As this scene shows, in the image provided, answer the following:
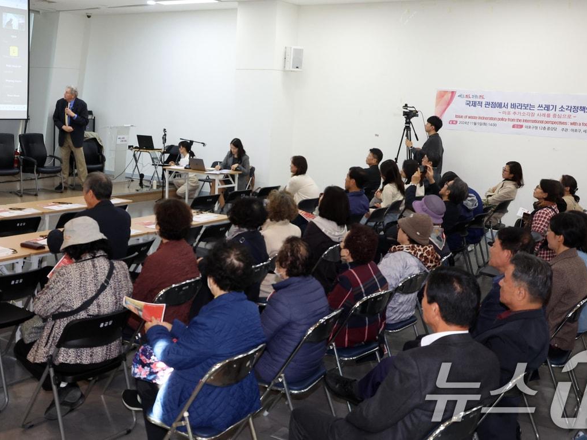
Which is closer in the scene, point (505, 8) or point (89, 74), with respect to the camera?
point (505, 8)

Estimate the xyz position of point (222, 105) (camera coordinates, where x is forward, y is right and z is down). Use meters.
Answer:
(11.85, -1.32, -2.11)

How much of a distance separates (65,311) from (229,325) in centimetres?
102

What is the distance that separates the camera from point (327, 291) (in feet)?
15.9

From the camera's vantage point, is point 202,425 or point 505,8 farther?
point 505,8

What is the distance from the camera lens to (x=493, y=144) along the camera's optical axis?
32.2 feet

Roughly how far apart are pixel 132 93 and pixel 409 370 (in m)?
11.6

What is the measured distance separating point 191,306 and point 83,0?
28.6 ft

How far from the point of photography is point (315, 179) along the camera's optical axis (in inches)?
453

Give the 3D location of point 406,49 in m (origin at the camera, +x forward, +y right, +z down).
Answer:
(10.29, 1.77, -2.69)

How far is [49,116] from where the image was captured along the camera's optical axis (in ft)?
40.7

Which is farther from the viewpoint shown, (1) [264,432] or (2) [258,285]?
(2) [258,285]

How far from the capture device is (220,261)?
9.10ft

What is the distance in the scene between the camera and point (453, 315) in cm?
244

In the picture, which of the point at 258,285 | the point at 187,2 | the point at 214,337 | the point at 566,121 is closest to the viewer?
the point at 214,337

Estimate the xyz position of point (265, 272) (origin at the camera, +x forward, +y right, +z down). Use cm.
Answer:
(438, -19, 36)

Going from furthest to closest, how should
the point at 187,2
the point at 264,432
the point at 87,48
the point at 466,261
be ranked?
the point at 87,48 > the point at 187,2 > the point at 466,261 > the point at 264,432

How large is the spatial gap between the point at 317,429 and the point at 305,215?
3388 millimetres

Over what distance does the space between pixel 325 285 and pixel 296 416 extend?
209 centimetres

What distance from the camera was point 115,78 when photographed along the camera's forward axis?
13086mm

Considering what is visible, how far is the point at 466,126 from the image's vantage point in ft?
32.6

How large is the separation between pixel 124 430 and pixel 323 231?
2.20 meters

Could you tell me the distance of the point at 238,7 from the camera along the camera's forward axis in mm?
10884
